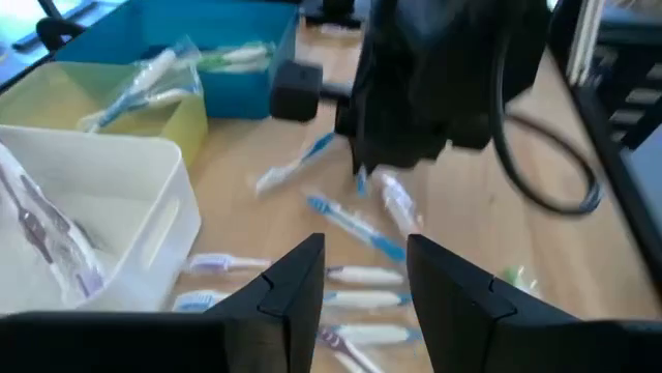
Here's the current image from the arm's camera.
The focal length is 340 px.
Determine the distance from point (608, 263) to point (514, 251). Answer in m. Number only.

0.081

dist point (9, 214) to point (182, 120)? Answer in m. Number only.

0.152

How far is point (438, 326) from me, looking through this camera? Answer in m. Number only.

0.081

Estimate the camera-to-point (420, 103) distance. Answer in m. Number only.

0.176

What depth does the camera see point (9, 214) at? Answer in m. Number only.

0.257

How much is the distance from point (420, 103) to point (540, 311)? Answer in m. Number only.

0.134

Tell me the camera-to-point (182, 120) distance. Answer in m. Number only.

0.328

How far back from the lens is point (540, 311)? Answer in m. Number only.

0.060

